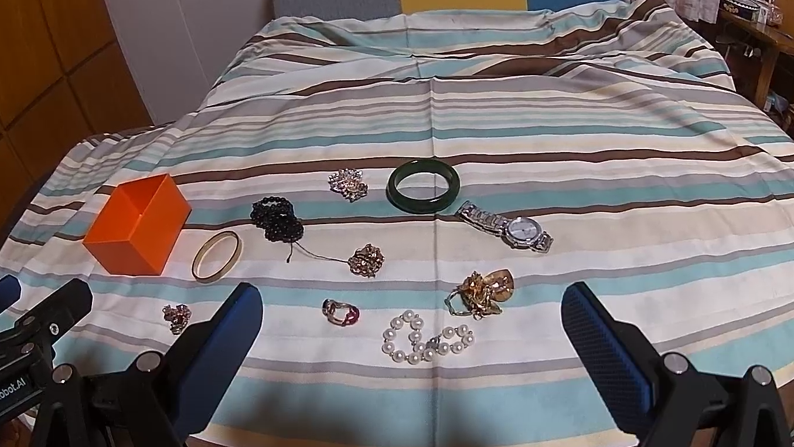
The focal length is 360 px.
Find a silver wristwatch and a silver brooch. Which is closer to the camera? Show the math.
Silver wristwatch: at (519, 232), depth ≈ 29.7 cm
Silver brooch: at (346, 181), depth ≈ 38.0 cm
Compare the depths: 29.7 < 38.0
Closer: silver wristwatch
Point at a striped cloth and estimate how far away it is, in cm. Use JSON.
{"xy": [597, 120], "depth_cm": 42.1}
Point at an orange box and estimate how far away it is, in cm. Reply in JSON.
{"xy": [132, 237], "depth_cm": 26.7}
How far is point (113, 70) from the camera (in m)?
1.162
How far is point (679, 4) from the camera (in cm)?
98.6
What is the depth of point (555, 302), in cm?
24.8
